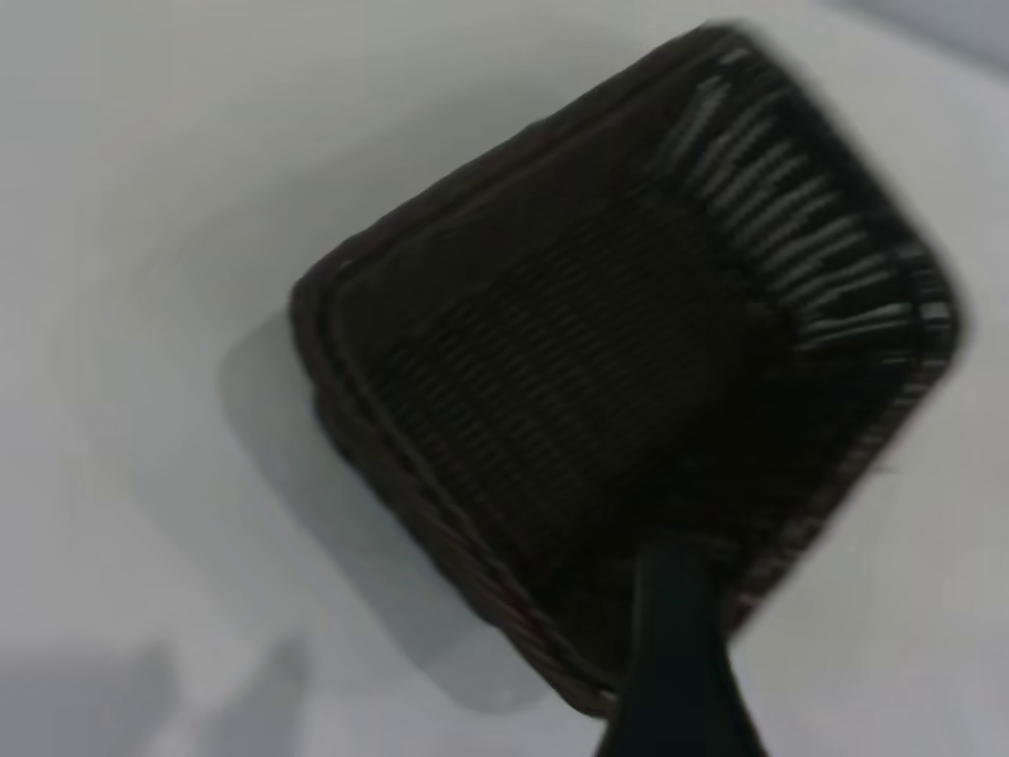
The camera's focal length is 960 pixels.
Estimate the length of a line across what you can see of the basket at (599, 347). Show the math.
Physical span: about 20.2 cm
Edge pixels: (484, 153), (795, 561)
Apparent span = sqrt((795 - 484)^2 + (561 - 153)^2) = 513 px
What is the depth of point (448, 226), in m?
0.369
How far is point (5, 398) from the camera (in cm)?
40.6
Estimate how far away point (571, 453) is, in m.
0.470
